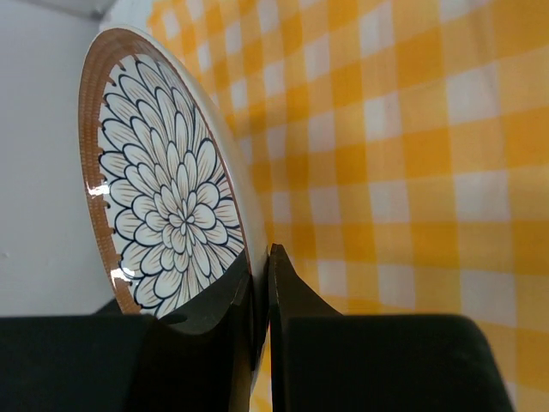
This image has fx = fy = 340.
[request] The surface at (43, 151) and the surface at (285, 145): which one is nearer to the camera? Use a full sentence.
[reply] Measured from the camera, the closer of the surface at (43, 151) and the surface at (285, 145) is the surface at (285, 145).
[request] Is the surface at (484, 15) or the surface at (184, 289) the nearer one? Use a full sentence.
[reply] For the surface at (484, 15) versus the surface at (184, 289), closer to the camera is the surface at (484, 15).
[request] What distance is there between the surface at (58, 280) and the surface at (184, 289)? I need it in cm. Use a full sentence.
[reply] A straight line from the surface at (58, 280) to the surface at (184, 289) would be 56.9 cm long.
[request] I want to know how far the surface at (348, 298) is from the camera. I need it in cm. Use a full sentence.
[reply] The z-distance from the camera to the surface at (348, 298) is 23.6 cm.
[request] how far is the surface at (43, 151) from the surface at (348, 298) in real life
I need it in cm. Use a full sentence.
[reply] distance from the surface at (348, 298) to the surface at (43, 151) is roughly 65.6 cm
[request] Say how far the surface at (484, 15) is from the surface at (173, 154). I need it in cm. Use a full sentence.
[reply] Between the surface at (484, 15) and the surface at (173, 154), the distance is 17.6 cm.
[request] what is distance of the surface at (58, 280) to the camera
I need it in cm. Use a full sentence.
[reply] The surface at (58, 280) has a depth from the camera of 65.7 cm.
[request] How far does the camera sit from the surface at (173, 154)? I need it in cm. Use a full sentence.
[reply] Seen from the camera, the surface at (173, 154) lies at a depth of 19.5 cm.
